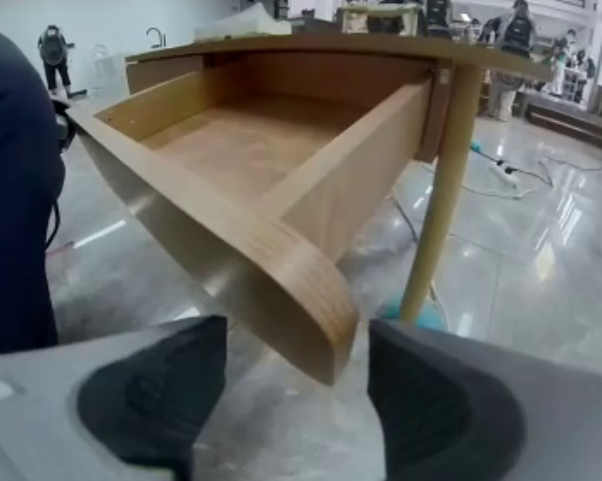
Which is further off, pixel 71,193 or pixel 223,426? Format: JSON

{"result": "pixel 71,193"}

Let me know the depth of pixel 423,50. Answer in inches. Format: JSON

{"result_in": 6.9}

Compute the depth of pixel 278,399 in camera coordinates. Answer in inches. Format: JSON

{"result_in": 15.5}

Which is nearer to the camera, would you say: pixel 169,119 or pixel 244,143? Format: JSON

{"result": "pixel 244,143"}

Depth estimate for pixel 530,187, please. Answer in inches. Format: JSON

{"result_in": 38.2}

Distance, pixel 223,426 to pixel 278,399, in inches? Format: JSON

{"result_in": 3.7}

